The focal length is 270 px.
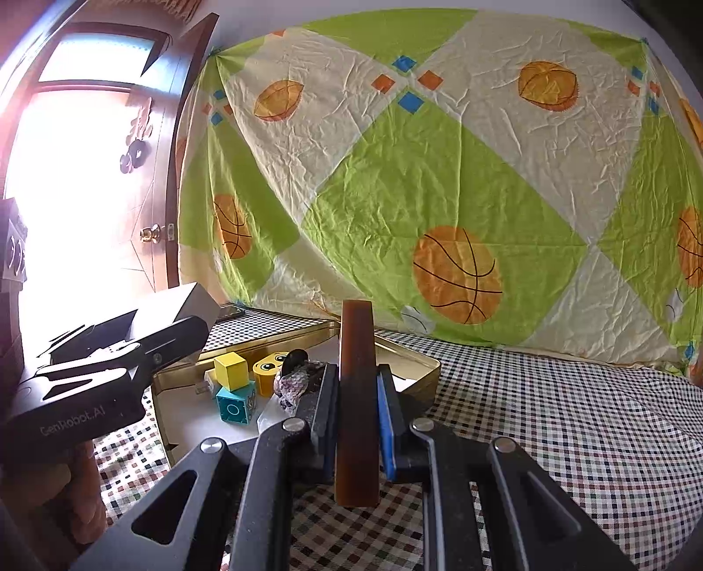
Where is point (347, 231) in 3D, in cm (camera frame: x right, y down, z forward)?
(-1.3, -13.0, 48.0)

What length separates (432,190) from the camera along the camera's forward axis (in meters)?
0.402

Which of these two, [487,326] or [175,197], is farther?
[175,197]

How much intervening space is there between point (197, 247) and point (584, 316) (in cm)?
92.1

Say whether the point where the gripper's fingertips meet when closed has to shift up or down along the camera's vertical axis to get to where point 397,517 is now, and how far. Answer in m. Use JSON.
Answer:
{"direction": "down", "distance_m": 0.120}

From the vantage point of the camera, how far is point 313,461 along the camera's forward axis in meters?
0.065

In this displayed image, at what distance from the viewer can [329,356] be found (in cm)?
38.6

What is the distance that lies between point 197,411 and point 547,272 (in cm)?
51.9

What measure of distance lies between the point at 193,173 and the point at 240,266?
0.337m

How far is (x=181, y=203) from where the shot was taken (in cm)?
61.8

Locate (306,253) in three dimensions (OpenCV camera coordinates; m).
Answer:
(-0.101, -0.103, 0.551)

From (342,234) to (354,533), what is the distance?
455 mm

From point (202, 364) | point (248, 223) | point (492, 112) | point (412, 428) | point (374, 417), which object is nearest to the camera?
point (412, 428)

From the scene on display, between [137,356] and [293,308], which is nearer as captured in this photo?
[137,356]

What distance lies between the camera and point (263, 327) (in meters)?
0.531

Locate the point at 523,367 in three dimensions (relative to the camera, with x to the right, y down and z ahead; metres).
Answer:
(0.277, 0.106, 0.372)

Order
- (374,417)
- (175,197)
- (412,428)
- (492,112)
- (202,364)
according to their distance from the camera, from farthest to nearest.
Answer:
(175,197)
(492,112)
(202,364)
(374,417)
(412,428)

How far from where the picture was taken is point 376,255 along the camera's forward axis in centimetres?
46.7

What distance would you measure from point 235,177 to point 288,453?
0.659 meters

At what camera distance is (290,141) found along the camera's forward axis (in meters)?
0.479

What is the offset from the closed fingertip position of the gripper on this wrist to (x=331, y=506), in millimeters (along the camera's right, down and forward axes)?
(-18, 114, 29)

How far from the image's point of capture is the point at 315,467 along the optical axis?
0.208 ft

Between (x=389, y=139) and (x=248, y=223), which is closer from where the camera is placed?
(x=389, y=139)

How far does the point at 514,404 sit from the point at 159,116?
4.158 feet

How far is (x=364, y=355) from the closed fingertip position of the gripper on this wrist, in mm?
17

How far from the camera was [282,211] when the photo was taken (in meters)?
0.550

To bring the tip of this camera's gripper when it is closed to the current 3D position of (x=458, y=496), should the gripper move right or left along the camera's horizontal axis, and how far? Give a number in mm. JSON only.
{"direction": "right", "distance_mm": 23}
